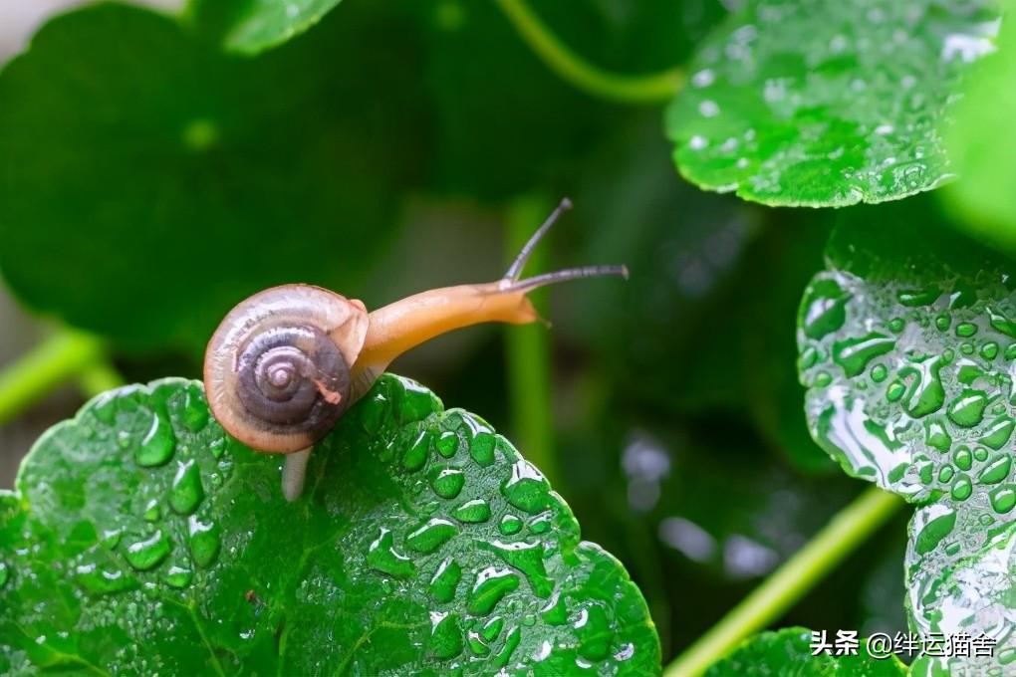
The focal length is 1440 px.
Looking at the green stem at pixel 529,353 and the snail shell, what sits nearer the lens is the snail shell.
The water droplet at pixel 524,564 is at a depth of 96 mm.
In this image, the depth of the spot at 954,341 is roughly 99 mm.
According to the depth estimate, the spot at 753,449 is 161 mm from the camera.
